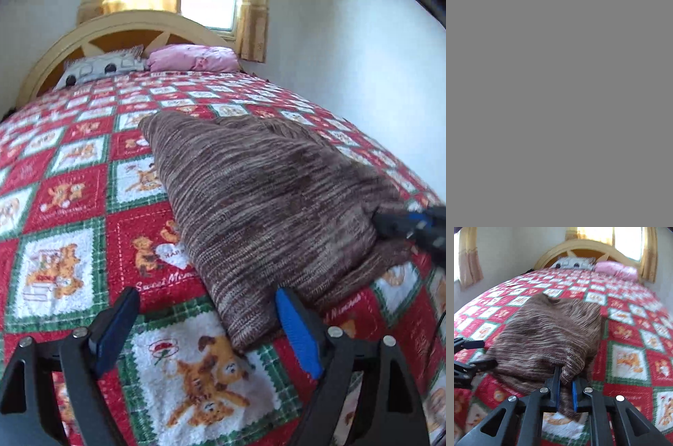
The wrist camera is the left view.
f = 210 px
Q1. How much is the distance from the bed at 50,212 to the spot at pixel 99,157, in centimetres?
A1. 10.5 centimetres

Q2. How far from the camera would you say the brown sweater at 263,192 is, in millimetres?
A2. 136 millimetres

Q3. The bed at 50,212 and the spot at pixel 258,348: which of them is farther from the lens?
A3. the bed at 50,212

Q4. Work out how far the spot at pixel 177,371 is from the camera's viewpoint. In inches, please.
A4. 3.6 inches

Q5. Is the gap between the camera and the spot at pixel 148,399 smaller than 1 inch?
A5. no

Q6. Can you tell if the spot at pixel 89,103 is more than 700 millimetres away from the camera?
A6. no

